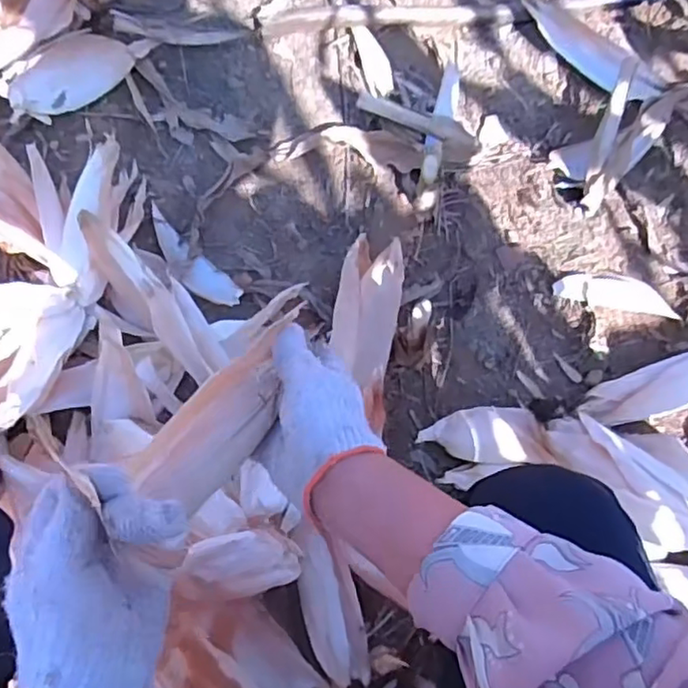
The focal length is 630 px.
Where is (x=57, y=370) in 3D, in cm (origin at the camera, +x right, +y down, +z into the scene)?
(-31.9, 3.0, 70.1)

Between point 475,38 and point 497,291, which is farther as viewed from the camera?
point 475,38

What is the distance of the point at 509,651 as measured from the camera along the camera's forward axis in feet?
1.002

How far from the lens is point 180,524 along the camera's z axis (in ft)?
1.247

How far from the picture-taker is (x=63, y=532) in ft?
1.090

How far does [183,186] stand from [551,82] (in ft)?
1.769

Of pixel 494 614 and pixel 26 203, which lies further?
pixel 26 203

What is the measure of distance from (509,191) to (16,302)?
2.107 feet

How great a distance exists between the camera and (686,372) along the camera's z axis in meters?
0.729

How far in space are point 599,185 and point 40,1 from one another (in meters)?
0.695

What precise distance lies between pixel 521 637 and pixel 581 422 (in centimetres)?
41.5

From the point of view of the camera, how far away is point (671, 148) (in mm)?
877

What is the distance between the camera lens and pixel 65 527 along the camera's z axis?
334 millimetres

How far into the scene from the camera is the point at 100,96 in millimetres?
890

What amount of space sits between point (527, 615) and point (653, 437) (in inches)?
18.79

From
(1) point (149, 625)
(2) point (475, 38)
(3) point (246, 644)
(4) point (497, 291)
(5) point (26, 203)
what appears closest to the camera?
(1) point (149, 625)

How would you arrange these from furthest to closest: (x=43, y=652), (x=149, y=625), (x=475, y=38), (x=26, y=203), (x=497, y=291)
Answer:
(x=475, y=38), (x=497, y=291), (x=26, y=203), (x=149, y=625), (x=43, y=652)

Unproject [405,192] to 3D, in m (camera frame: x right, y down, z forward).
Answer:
(0.081, -0.198, 0.854)

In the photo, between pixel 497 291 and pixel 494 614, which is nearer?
pixel 494 614

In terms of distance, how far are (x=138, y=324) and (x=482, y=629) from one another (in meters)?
0.603

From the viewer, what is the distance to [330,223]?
85.6 cm

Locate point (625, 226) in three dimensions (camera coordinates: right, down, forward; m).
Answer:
(0.373, -0.154, 0.860)

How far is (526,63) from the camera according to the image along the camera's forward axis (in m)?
0.943
